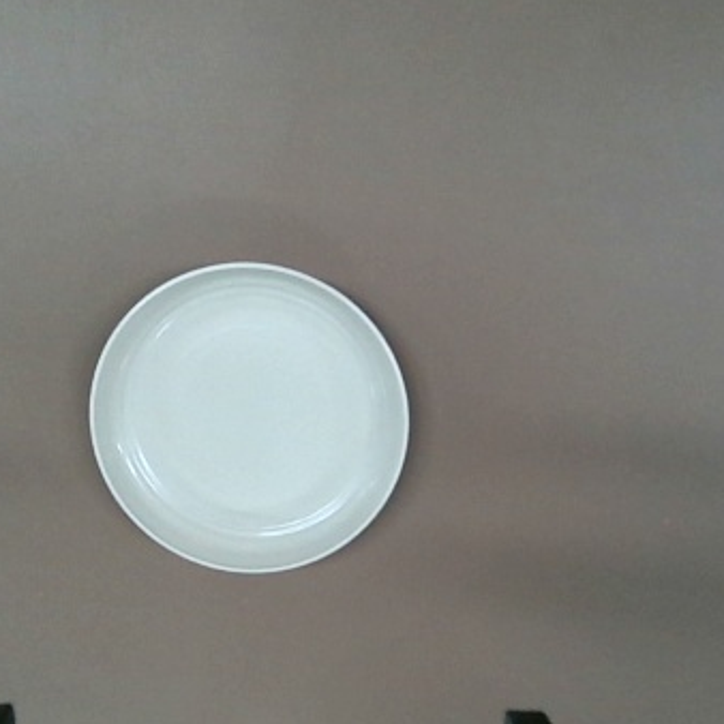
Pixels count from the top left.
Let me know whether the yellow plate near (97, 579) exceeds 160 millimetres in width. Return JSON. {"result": null}
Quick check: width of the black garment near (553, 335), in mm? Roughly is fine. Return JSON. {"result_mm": null}
